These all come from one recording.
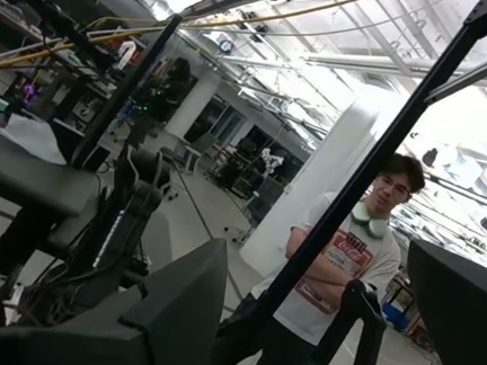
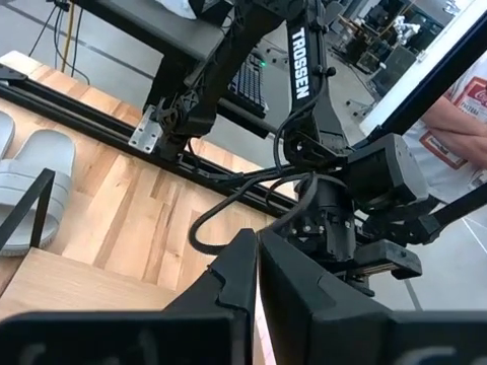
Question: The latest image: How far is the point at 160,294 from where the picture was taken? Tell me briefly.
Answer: Maybe 0.43 meters.

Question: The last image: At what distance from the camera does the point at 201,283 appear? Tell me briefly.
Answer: I'd estimate 0.07 meters.

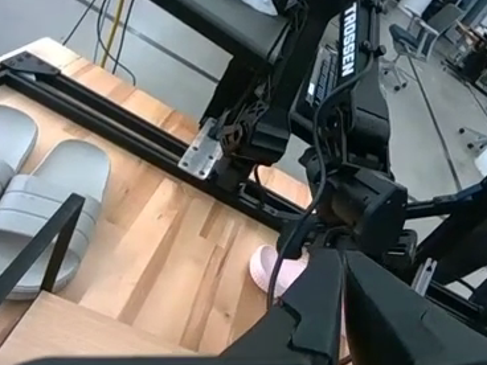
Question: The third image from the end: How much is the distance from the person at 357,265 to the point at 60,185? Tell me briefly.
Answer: Looks like 1.06 meters.

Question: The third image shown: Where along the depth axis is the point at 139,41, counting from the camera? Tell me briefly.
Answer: That's 2.72 meters.

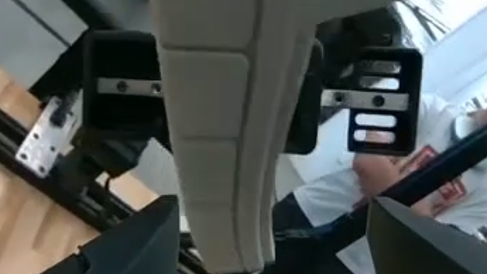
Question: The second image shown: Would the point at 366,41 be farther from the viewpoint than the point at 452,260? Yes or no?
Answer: yes

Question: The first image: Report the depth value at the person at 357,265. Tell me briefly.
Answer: Estimated at 1.41 meters.

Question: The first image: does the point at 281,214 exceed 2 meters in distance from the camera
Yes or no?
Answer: yes

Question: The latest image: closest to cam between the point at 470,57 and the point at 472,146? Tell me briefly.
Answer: The point at 472,146 is closer.

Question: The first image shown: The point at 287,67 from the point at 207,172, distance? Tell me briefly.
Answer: That's roughly 1.94 meters.

